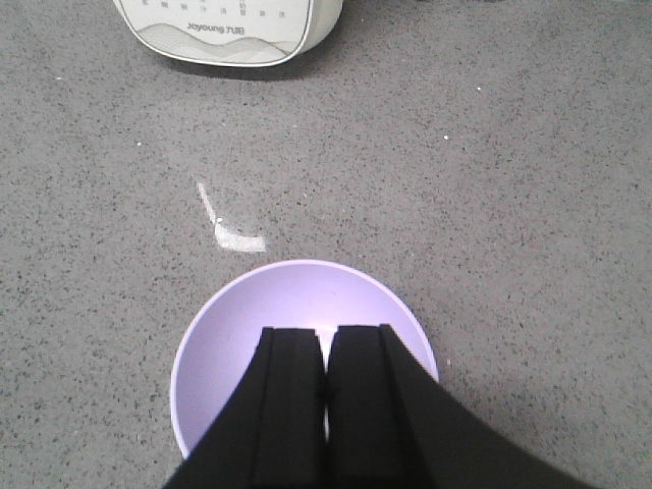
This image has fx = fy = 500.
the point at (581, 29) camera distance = 530 millimetres
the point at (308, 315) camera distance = 303 millimetres
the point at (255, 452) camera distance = 73 millimetres
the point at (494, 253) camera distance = 370 millimetres
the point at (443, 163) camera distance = 414 millimetres
